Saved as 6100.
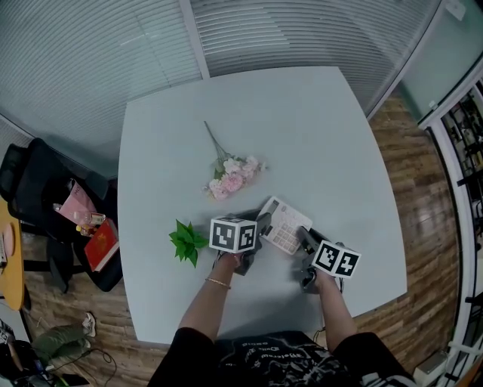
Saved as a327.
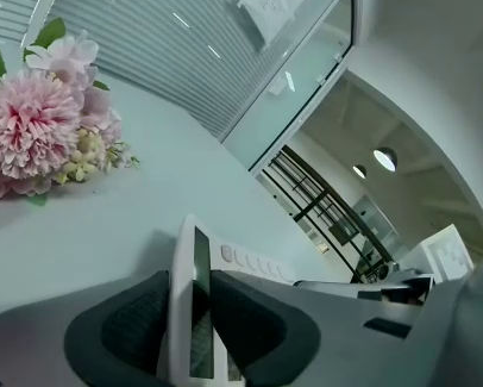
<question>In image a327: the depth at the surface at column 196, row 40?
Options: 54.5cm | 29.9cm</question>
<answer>54.5cm</answer>
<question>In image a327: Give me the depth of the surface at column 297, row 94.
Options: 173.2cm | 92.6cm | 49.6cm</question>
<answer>173.2cm</answer>
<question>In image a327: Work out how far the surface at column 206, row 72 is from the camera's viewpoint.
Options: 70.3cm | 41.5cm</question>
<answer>70.3cm</answer>
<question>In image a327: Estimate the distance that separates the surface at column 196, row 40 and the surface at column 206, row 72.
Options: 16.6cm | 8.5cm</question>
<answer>16.6cm</answer>
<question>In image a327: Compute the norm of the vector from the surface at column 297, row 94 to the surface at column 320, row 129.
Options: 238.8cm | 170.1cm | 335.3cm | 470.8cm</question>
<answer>238.8cm</answer>
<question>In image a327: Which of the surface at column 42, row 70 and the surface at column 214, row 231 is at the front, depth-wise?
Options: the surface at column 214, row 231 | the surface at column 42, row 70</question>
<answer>the surface at column 42, row 70</answer>
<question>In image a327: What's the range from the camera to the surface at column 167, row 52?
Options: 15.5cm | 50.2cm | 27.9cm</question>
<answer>50.2cm</answer>
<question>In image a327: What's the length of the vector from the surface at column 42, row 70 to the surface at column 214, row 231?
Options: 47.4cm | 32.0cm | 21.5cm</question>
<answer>21.5cm</answer>
